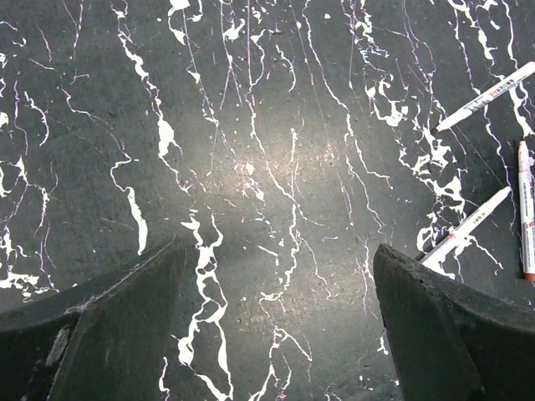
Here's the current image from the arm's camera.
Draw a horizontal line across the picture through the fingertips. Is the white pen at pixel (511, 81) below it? no
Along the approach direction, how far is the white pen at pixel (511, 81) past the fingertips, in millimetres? 215 millimetres
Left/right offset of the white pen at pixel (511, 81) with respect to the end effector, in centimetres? 21.0 centimetres to the right
